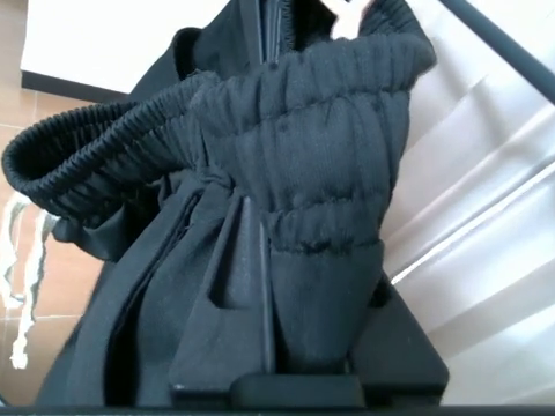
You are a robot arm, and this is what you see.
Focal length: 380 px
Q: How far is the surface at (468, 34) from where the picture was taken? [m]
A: 0.80
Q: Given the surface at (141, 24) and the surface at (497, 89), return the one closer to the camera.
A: surface at (497, 89)
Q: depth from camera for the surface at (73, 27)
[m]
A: 1.42
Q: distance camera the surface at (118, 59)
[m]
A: 1.60
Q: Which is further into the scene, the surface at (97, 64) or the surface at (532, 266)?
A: surface at (97, 64)
